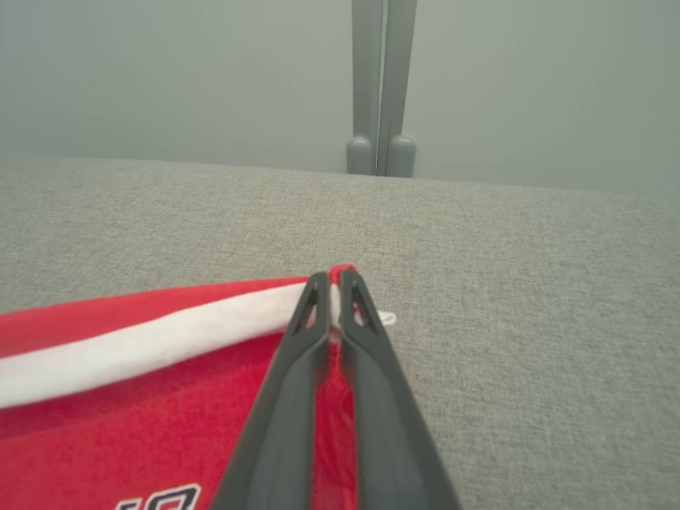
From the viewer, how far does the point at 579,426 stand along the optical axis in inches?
5.35

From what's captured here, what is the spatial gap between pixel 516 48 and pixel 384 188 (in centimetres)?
31.5

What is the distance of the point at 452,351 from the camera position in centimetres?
15.6

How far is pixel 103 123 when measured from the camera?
1.902ft

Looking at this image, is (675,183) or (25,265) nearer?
(25,265)

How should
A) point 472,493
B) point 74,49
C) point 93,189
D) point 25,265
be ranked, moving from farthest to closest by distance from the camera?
point 74,49 > point 93,189 > point 25,265 > point 472,493

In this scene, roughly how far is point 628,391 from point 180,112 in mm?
616

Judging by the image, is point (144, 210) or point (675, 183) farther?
point (675, 183)

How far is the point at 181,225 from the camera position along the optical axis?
0.714 ft

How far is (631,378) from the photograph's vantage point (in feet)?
0.490

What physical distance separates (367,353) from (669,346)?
16.8 cm

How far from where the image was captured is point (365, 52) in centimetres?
44.8

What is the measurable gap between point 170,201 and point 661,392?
0.286 meters

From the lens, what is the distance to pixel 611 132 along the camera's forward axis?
476mm

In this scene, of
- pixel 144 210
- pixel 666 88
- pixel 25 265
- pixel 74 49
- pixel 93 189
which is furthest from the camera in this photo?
pixel 74 49

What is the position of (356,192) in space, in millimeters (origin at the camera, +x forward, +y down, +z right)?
(252, -45, 12)

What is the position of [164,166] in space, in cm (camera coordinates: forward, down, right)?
(29.3, -7.6, -15.1)

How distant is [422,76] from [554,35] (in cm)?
15.3

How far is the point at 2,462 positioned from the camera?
0.107 m

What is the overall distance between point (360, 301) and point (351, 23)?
0.444 meters

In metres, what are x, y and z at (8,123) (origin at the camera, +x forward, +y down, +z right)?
(0.609, -0.251, -0.631)

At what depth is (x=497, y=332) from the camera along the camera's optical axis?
163mm

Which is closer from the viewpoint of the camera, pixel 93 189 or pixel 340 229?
pixel 340 229
